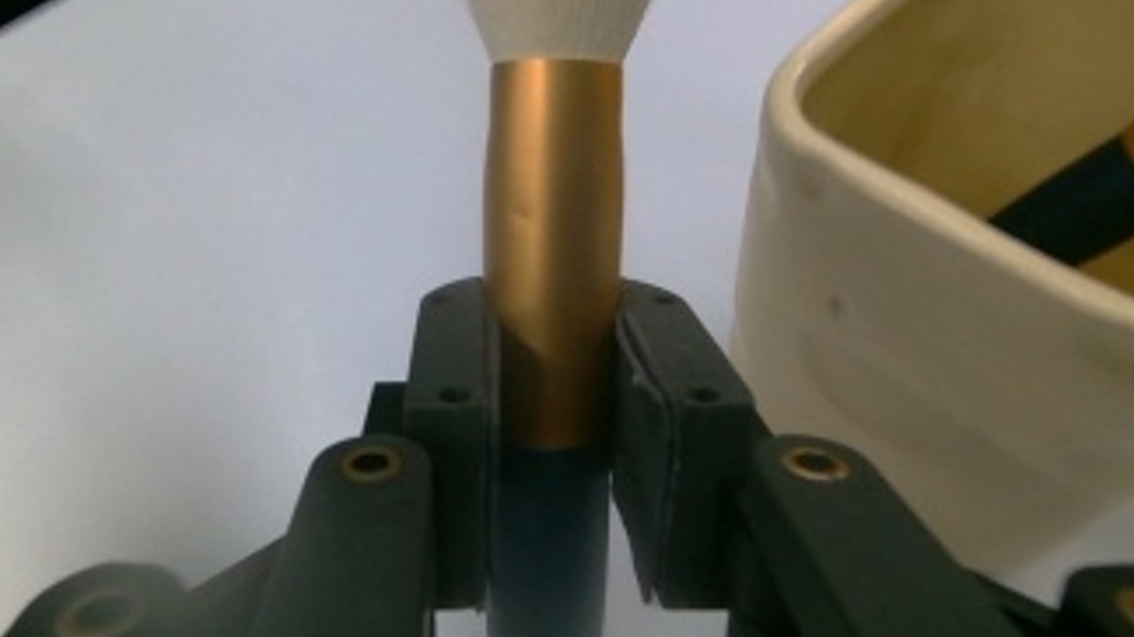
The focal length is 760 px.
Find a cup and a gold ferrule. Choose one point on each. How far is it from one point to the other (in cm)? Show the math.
Cup: at (1013, 372), depth ≈ 11.4 cm
Gold ferrule: at (554, 169), depth ≈ 7.6 cm
Gap in the image plane ≈ 7.7 cm
Depth gap = 11.4 - 7.6 = 3.8 cm
Straight-line distance = √(gap in the image plane² + depth gap²) = √(7.7² + 3.8²) = 8.6 cm
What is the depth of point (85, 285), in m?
0.294
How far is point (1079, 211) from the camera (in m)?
0.134
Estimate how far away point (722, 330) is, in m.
0.226
